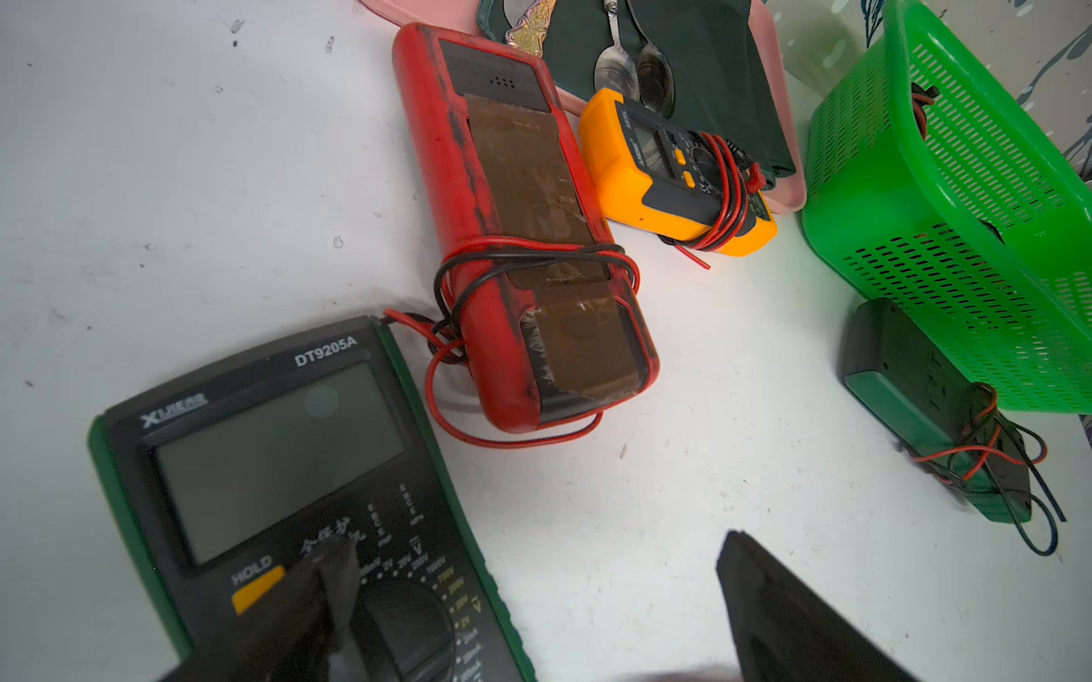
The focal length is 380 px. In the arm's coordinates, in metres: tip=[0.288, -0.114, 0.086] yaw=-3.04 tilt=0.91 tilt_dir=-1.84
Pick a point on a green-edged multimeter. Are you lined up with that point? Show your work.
Green-edged multimeter: pixel (277, 455)
Where the gripper would land if it went straight down: (480, 529)
Offset right in the picture ≈ -0.068 m
Offset up in the picture ≈ 0.023 m
Picture right, in the arm's axes = (cos(yaw), sin(yaw)) = (cos(-3.04), sin(-3.04)) = (-0.995, -0.101)
Picture up, in the arm's axes = (-sin(yaw), cos(yaw)) = (0.101, -0.995)
Move = offset right * picture right + offset up * picture up = -0.068 * (-0.995, -0.101) + 0.023 * (0.101, -0.995) = (0.070, -0.016) m
Goal = tip + move = (0.288, -0.114) + (0.070, -0.016) = (0.358, -0.130) m
Length of the move = sqrt(0.070^2 + (-0.016)^2) = 0.072 m
Lined up (within 0.02 m)? 0.072 >= 0.02, so no
